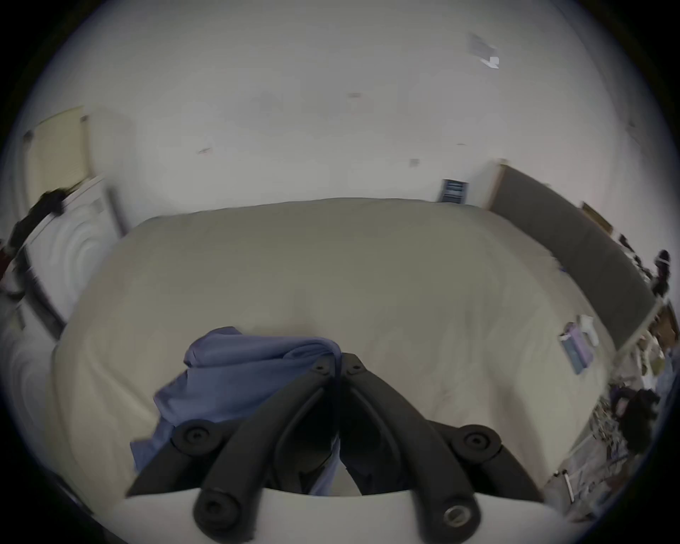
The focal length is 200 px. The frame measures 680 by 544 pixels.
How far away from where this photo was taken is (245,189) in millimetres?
796

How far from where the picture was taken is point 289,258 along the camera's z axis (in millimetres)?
508

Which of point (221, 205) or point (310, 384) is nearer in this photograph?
point (310, 384)

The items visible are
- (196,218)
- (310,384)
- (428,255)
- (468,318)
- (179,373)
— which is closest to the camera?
(310,384)

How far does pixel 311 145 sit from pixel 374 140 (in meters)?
0.279

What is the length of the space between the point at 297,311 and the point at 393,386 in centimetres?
22.5

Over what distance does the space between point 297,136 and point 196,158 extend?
0.464m

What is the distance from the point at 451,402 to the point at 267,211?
81.4 centimetres

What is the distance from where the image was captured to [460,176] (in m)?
0.930

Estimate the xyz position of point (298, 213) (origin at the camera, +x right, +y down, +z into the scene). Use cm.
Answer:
(-15.7, -22.2, 71.9)

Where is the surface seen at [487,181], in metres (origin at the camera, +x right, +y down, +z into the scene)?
(0.931, -0.577, 0.965)

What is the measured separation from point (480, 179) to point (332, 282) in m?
1.172

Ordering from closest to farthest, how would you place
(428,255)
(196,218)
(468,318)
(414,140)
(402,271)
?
(468,318) < (402,271) < (428,255) < (196,218) < (414,140)

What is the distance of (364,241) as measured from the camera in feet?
1.930

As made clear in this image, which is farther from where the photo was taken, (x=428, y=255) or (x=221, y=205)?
(x=221, y=205)

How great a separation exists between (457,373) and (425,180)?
3.118ft

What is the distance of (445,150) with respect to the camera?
822 millimetres

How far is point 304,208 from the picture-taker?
0.762 meters

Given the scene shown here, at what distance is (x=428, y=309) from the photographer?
40.5 cm

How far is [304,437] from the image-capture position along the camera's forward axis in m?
0.065

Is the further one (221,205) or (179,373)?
(221,205)

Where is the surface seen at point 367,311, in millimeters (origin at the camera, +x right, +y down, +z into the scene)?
(53, 77, 395)

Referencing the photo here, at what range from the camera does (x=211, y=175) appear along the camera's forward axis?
2.337 feet
